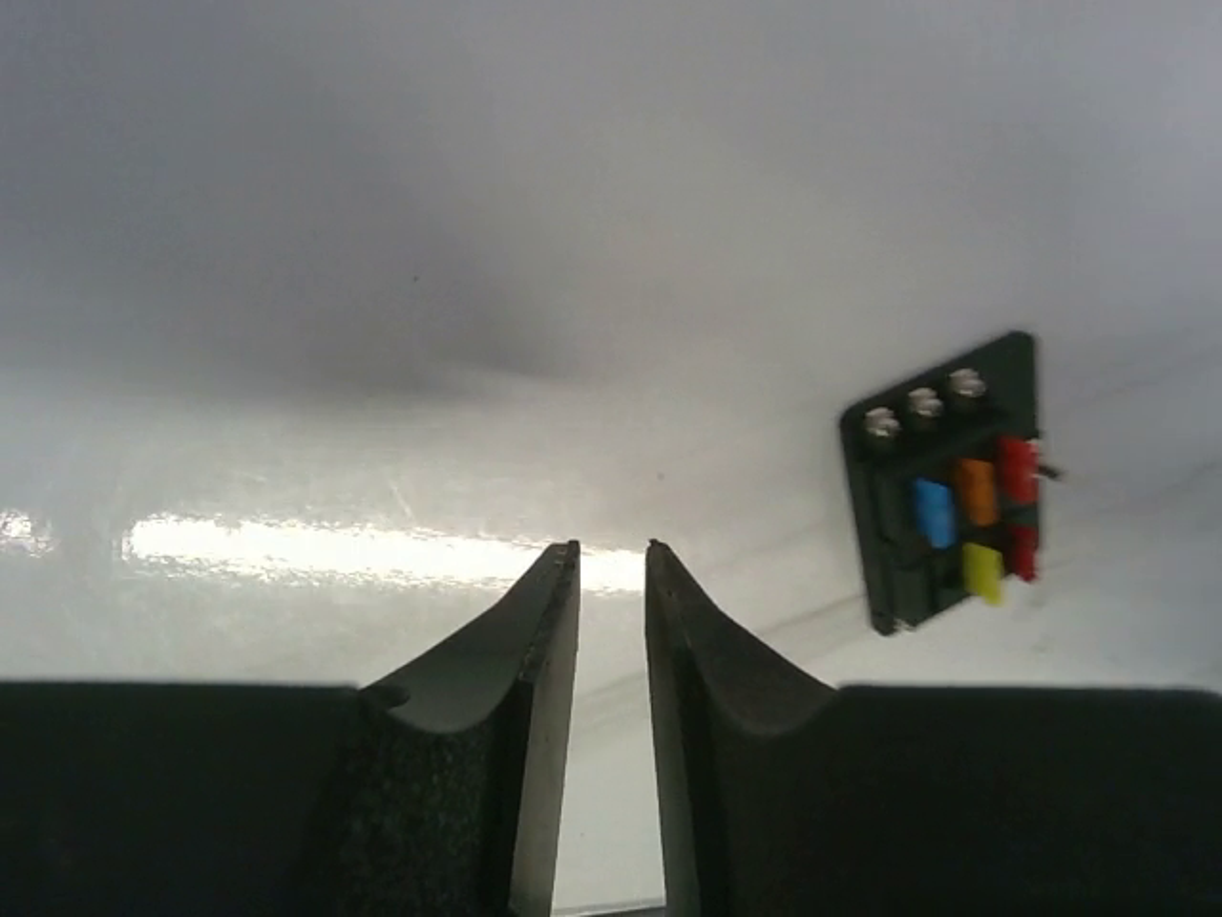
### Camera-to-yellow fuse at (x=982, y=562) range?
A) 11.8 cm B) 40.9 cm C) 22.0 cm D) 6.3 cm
C

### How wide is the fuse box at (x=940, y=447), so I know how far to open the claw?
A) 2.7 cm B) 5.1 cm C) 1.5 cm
B

